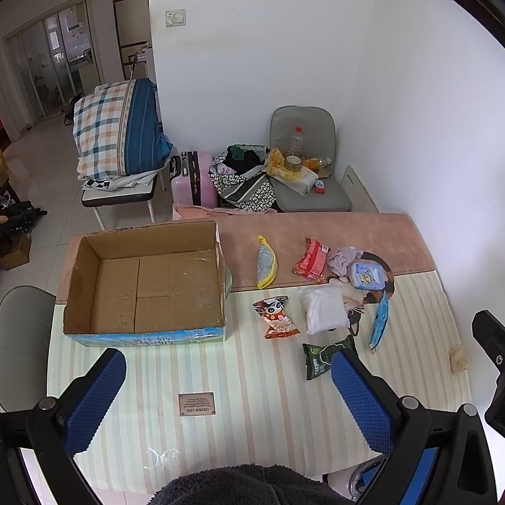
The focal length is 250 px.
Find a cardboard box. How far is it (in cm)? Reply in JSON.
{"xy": [148, 285], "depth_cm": 58.8}
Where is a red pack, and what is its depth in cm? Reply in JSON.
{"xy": [310, 266], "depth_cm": 60.5}
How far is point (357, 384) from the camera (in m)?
0.089
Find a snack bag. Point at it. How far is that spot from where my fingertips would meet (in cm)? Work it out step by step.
Where the fingertips would meet: at (227, 341), depth ≈ 13.1 cm
Snack bag: at (272, 309), depth ≈ 53.7 cm
Ahead = object depth − fingertip depth = 53.7 − 13.1 = 40.6 cm
Right of the fingertips ≈ 9.8 cm
Down from the fingertips ≈ 3.7 cm
Distance = √(ahead² + right² + down²) = √(40.6² + 9.8² + 3.7²) = 41.9 cm
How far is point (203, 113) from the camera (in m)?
1.077
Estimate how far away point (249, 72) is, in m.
0.883
